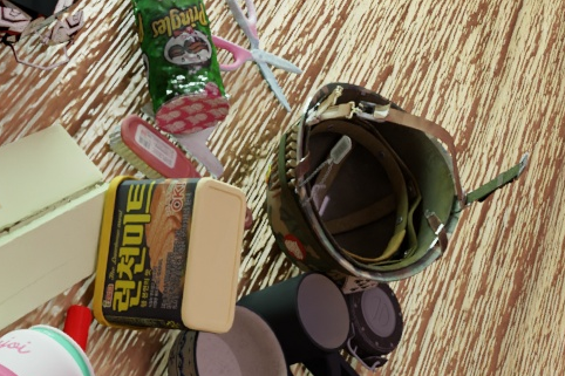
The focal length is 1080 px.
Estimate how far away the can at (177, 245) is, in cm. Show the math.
Endpoints: (169, 179), (169, 328)
Real size ≈ 12.6 cm
Size in pixels = 328 - 179 = 149 px
Depth = focal length · real size / size in pixels = 1080 · 12.6 / 149 = 91.3 cm
